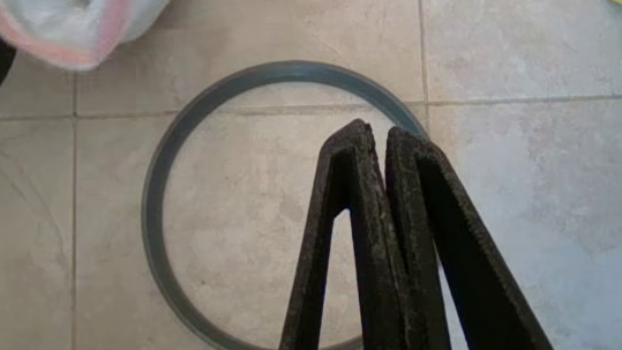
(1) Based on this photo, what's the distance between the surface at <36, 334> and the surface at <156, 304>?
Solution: In the real scene, the surface at <36, 334> and the surface at <156, 304> are separated by 0.106 metres, point to point.
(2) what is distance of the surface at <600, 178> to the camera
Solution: The image puts the surface at <600, 178> at a depth of 0.625 metres.
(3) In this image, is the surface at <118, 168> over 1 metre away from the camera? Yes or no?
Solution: no
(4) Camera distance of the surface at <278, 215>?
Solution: The scene depth at the surface at <278, 215> is 0.635 metres.
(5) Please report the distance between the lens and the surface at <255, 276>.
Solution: Looking through the camera, the surface at <255, 276> is about 0.629 metres away.
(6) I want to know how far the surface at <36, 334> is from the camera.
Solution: The distance between the lens and the surface at <36, 334> is 0.630 metres.
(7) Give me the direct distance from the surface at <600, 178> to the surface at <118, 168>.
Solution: The real-world distance between the surface at <600, 178> and the surface at <118, 168> is approximately 0.418 metres.
